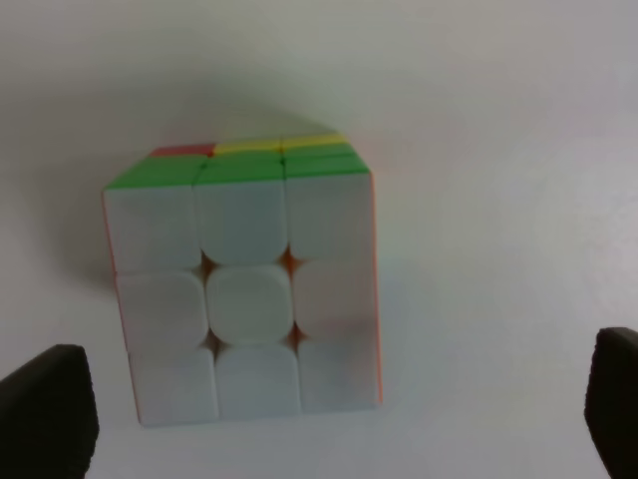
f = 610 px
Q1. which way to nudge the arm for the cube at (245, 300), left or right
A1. left

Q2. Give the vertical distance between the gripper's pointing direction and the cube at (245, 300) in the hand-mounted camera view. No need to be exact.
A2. up 10 millimetres

